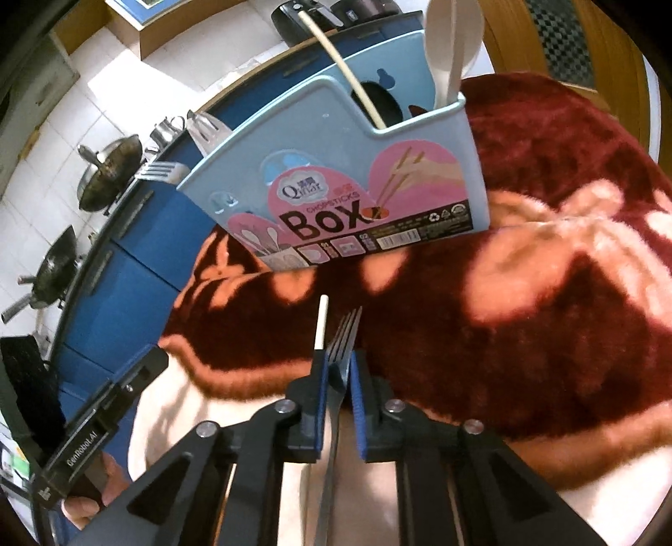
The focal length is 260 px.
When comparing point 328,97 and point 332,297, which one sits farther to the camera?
point 332,297

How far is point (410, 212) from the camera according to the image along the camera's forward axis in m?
0.134

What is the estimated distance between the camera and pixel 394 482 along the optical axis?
0.085 m

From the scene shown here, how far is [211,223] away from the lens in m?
0.641

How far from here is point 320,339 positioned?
14.1 centimetres

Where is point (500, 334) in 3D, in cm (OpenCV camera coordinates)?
(7.2, 1.9, 9.6)

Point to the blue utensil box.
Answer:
(357,185)

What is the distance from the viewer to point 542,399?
2.80 inches

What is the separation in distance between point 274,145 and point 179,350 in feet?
0.794

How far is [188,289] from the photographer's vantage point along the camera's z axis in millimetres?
318

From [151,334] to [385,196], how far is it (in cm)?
78.9

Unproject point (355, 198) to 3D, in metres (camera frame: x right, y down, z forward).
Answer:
(0.010, -0.050, 0.131)

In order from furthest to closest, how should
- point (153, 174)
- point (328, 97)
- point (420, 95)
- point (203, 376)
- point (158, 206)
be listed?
point (158, 206) > point (203, 376) > point (153, 174) > point (420, 95) > point (328, 97)

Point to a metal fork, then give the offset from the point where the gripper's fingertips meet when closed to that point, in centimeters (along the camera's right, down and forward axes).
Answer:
(345,332), offset (0.3, -1.5, 0.7)

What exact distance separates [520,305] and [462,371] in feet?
0.135

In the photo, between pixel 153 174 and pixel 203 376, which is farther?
pixel 203 376

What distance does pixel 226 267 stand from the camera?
12.06 inches

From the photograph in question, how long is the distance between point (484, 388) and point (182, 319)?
315 millimetres

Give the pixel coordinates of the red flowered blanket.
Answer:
[525, 315]

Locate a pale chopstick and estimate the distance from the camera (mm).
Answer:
[321, 321], 148 mm

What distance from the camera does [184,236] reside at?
1.987 feet
